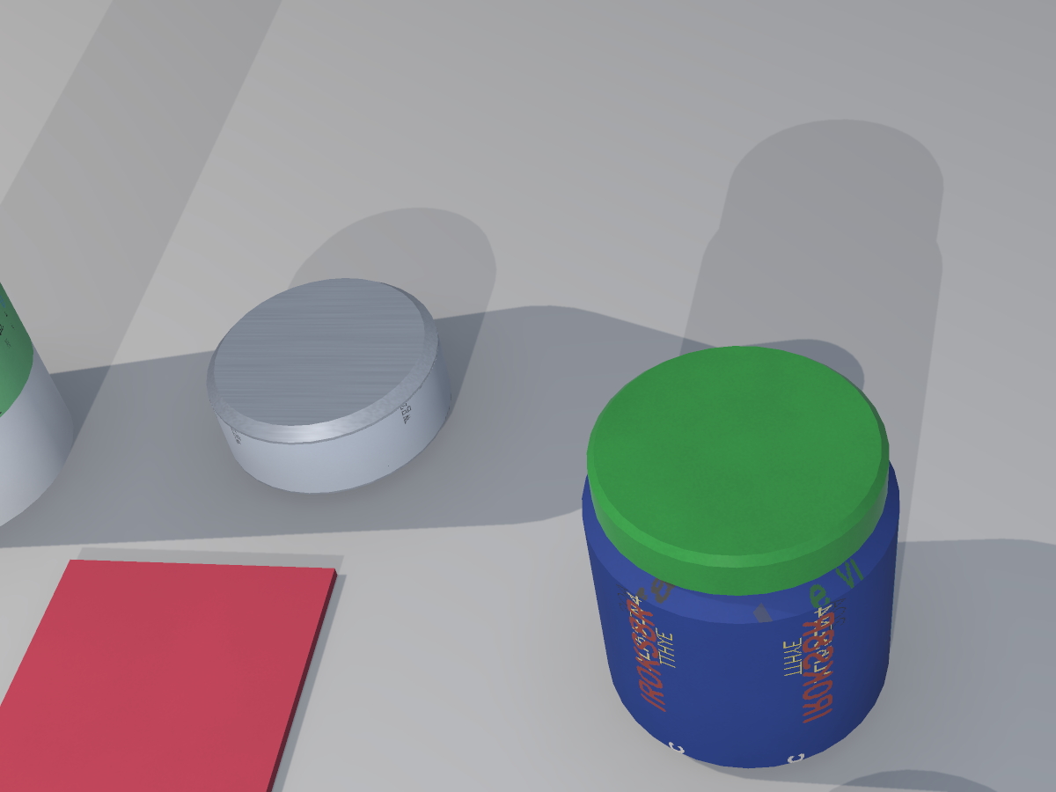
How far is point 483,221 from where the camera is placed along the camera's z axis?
591 millimetres

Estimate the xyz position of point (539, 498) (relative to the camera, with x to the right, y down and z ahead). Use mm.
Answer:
(4, 35, 475)

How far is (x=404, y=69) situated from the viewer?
68.9 centimetres

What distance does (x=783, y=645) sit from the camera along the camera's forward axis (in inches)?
13.54

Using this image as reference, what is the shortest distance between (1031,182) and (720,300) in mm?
140

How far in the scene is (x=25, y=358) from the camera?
0.497 meters

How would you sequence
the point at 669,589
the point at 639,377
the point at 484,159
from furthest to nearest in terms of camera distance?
the point at 484,159 > the point at 639,377 > the point at 669,589

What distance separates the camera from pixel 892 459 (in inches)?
18.28

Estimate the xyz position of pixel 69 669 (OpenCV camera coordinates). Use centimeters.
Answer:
(-14.9, 8.9, 44.6)

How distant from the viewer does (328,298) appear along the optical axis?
0.512m

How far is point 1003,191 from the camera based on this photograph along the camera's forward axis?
556 mm

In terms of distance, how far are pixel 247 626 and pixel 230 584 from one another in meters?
0.020

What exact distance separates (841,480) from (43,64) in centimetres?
56.7

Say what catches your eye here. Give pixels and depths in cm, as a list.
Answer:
- can (330,385): 47.8 cm

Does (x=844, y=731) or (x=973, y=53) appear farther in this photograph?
(x=973, y=53)

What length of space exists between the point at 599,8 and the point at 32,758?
0.459 metres

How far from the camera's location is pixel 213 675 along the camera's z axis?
0.436 meters

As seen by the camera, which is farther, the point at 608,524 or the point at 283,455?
the point at 283,455
